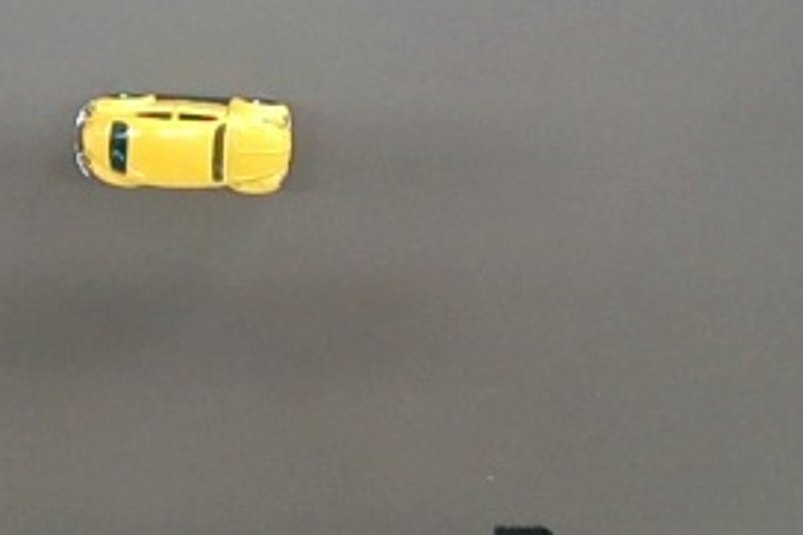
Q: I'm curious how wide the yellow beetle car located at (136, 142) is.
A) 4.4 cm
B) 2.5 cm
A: A) 4.4 cm
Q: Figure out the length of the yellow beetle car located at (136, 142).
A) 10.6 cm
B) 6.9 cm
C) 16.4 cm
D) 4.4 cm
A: A) 10.6 cm
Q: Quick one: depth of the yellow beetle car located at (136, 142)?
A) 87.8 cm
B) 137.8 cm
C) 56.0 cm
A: C) 56.0 cm
